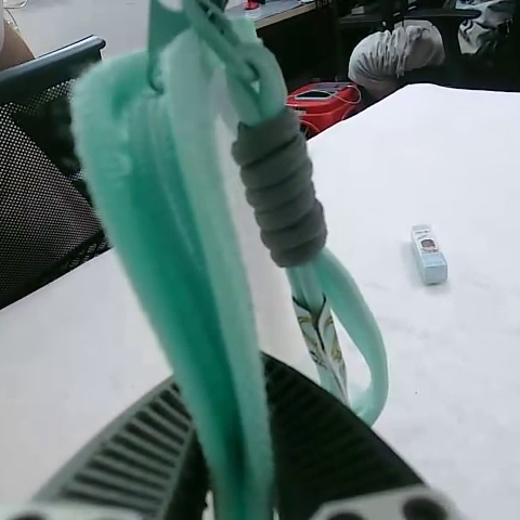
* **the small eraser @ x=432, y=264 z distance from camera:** 31 cm
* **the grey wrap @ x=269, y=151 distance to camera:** 10 cm
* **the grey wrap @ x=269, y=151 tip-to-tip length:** 3 cm
